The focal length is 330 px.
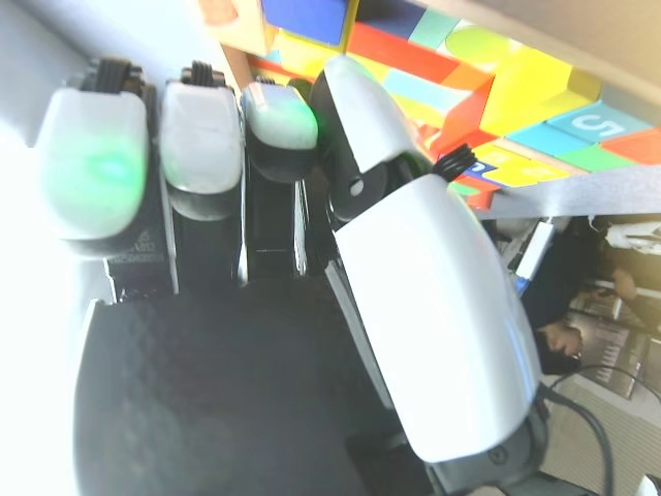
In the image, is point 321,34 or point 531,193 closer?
point 321,34

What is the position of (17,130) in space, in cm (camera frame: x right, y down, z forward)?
(-29.2, -11.8, 28.4)

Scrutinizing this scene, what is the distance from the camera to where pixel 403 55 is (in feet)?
0.594

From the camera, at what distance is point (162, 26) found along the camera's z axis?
22.7 cm

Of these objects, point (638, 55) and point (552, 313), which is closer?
point (638, 55)

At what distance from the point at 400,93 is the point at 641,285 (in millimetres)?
1568

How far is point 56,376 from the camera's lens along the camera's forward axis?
0.388 m

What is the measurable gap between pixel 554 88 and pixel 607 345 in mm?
2108

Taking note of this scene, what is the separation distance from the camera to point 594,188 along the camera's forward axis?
1.032 ft

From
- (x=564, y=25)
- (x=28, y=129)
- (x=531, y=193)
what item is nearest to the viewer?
(x=564, y=25)

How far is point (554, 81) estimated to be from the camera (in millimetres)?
125

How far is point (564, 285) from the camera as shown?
4.514 ft

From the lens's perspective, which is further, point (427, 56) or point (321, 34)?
point (427, 56)

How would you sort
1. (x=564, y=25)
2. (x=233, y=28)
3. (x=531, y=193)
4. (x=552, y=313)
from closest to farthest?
1. (x=564, y=25)
2. (x=233, y=28)
3. (x=531, y=193)
4. (x=552, y=313)

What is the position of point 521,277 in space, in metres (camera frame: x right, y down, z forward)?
(0.292, 0.029, 0.506)

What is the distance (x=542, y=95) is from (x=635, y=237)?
0.967m

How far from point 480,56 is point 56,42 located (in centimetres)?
37.1

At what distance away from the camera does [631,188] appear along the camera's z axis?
284 mm

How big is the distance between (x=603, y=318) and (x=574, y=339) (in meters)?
0.488

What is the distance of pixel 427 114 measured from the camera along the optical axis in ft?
0.789

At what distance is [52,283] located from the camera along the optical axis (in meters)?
0.366

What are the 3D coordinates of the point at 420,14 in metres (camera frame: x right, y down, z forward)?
(0.040, -0.114, 0.148)

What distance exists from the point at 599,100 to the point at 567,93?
13 millimetres
